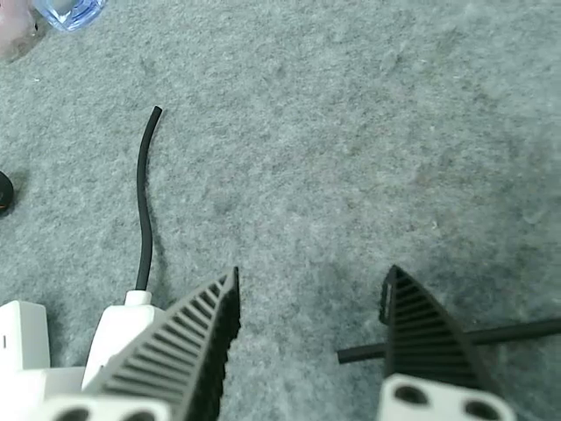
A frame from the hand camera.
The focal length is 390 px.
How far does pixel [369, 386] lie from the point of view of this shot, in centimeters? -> Roughly 15.2cm.
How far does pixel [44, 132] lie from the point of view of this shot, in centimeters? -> Roughly 30.2cm.
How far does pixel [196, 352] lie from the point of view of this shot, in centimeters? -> Roughly 9.1cm.
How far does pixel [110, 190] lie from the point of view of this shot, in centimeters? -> Roughly 24.8cm.
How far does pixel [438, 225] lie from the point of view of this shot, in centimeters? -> Roughly 17.0cm.
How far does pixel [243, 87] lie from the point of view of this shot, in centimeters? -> Roughly 24.9cm.
